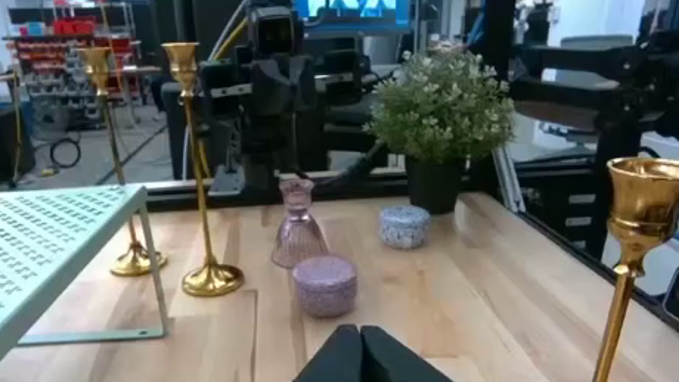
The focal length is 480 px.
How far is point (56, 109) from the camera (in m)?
3.418
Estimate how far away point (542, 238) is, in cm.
59.6
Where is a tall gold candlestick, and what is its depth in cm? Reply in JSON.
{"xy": [656, 182], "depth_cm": 15.5}
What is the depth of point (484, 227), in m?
0.628
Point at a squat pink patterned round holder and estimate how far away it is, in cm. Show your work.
Position in the image: (324, 273)
Opposite edges: (295, 286), (356, 286)
Size in pixels = 356 - 295 = 61 px
Physical size: about 5.5 cm
Distance from the camera = focal length * physical size / size in pixels = 480 * 5.5 / 61 = 43.3 cm
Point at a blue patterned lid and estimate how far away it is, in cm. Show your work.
Position in the image: (399, 216)
Opposite edges: (381, 217), (428, 217)
Size in pixels = 428 - 381 = 47 px
Physical size: about 5.6 cm
Distance from the camera = focal length * physical size / size in pixels = 480 * 5.6 / 47 = 57.2 cm
